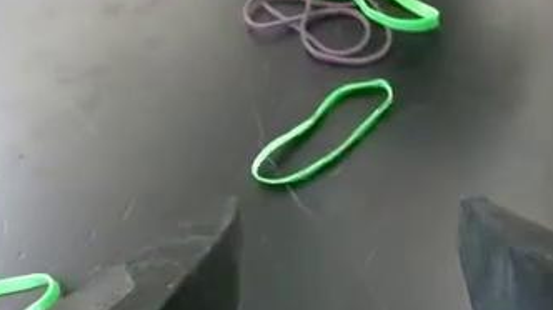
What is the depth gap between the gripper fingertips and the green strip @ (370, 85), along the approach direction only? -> Along the gripper's pointing direction, the green strip @ (370, 85) lies ahead of the fingertips by 16.3cm.
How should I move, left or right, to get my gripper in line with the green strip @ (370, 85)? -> The green strip @ (370, 85) is positioned to the gripper's right.
